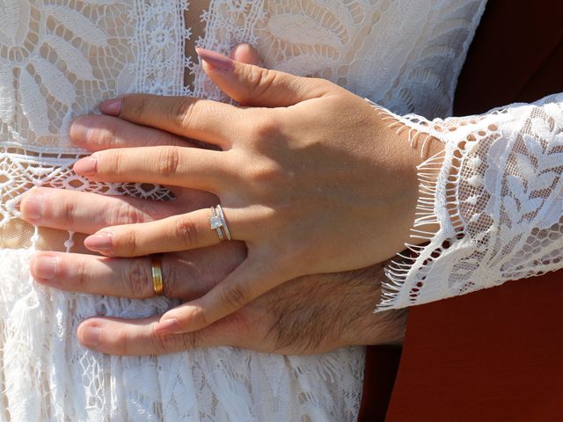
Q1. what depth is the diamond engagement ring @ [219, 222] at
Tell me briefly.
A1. Along the camera's viewing axis, the diamond engagement ring @ [219, 222] is 50.1 cm out.

